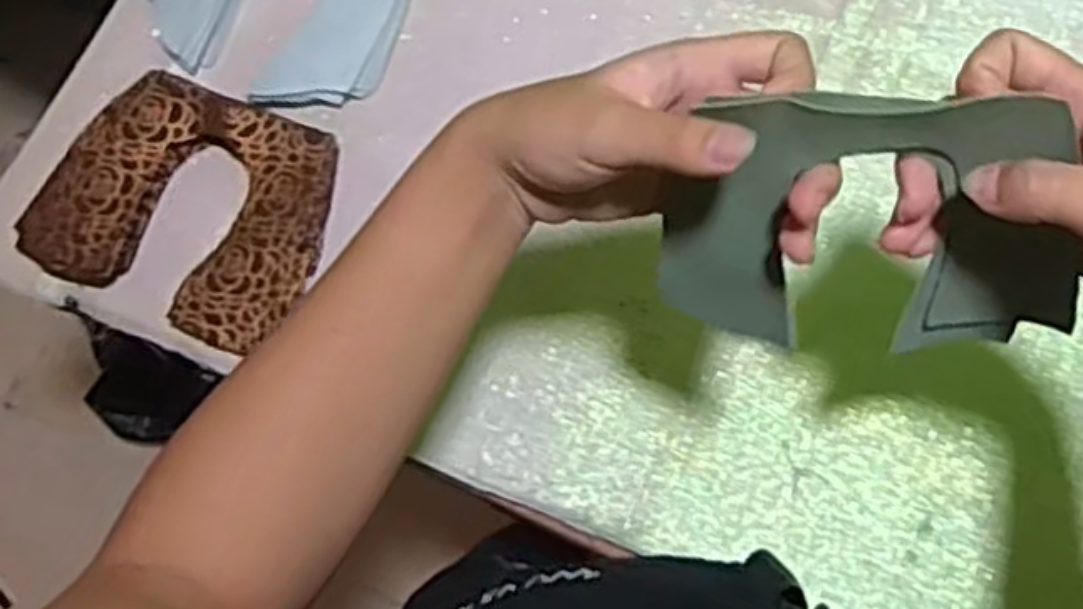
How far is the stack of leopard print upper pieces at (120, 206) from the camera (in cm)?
63.8
